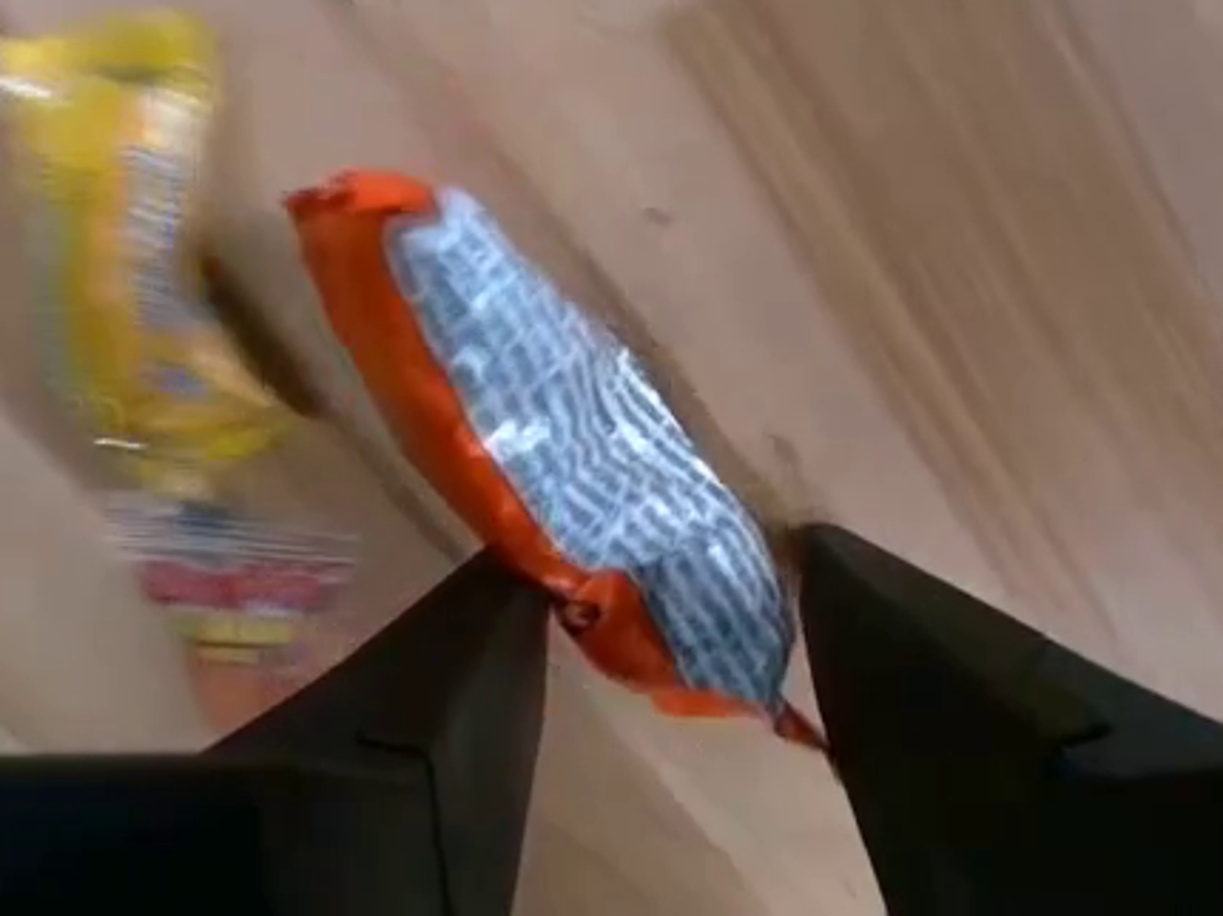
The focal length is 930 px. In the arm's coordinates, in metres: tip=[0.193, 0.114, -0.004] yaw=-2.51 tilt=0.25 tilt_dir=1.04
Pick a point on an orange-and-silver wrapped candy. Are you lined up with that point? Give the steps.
Orange-and-silver wrapped candy: at (541, 433)
Where the gripper would land: (692, 564)
Offset right in the picture ≈ -0.014 m
Offset up in the picture ≈ 0.023 m
Picture right, in the arm's axes = (cos(yaw), sin(yaw)) = (cos(-2.51), sin(-2.51)) = (-0.807, -0.590)
Picture up, in the arm's axes = (-sin(yaw), cos(yaw)) = (0.590, -0.807)
Move = offset right × picture right + offset up × picture up = -0.014 × (-0.807, -0.590) + 0.023 × (0.590, -0.807) = (0.025, -0.010) m
New position = tip + move = (0.193, 0.114) + (0.025, -0.010) = (0.218, 0.104) m
Length of the move = √(0.025² + (-0.010)²) = 0.027 m
Lined up (within 0.02 m)? 0.027 ≥ 0.02, so no
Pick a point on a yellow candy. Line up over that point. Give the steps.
Yellow candy: at (132, 220)
Where the gripper would land: (692, 564)
Offset right in the picture ≈ -0.064 m
Offset up in the picture ≈ 0.038 m
Picture right, in the arm's axes = (cos(yaw), sin(yaw)) = (cos(-2.51), sin(-2.51)) = (-0.807, -0.590)
Picture up, in the arm's axes = (-sin(yaw), cos(yaw)) = (0.590, -0.807)
Move = offset right × picture right + offset up × picture up = -0.064 × (-0.807, -0.590) + 0.038 × (0.590, -0.807) = (0.074, 0.007) m
New position = tip + move = (0.193, 0.114) + (0.074, 0.007) = (0.267, 0.121) m
Length of the move = √(0.074² + 0.007²) = 0.074 m
Already lined up (within 0.02 m)? 0.074 ≥ 0.02, so no
